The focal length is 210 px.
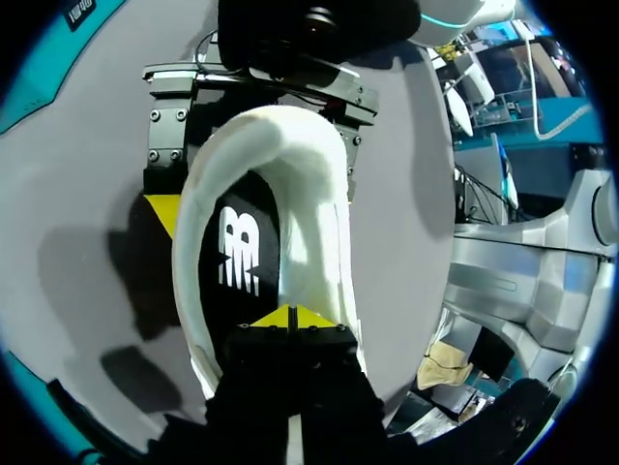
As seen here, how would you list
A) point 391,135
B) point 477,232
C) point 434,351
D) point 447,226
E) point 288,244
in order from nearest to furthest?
1. point 288,244
2. point 391,135
3. point 447,226
4. point 477,232
5. point 434,351

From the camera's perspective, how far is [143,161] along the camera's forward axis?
4.67 inches

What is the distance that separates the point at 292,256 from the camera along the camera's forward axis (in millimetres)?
118

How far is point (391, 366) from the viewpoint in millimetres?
259

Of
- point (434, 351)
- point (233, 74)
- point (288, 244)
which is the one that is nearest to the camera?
point (233, 74)

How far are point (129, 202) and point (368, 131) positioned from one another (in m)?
0.242

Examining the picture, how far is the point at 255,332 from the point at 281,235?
0.200ft

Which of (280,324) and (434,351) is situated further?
(434,351)

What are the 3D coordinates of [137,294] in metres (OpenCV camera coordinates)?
(-0.136, 0.052, 0.123)

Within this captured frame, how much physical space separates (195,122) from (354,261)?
196 mm

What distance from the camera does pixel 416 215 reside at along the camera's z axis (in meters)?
0.241

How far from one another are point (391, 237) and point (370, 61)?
243 mm

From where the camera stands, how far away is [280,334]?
3.11 inches

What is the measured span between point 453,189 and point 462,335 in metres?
0.928

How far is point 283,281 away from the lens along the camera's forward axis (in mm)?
127

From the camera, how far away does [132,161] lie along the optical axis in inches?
4.50

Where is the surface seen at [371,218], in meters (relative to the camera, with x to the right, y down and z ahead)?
(0.073, -0.014, 0.208)

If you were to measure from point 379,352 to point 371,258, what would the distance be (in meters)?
0.147

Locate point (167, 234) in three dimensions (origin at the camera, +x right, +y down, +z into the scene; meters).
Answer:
(-0.104, 0.002, 0.133)

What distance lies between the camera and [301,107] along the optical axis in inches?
6.65

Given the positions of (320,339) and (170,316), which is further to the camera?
(170,316)

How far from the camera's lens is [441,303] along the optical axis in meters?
0.300

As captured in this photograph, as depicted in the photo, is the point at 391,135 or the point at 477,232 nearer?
the point at 391,135
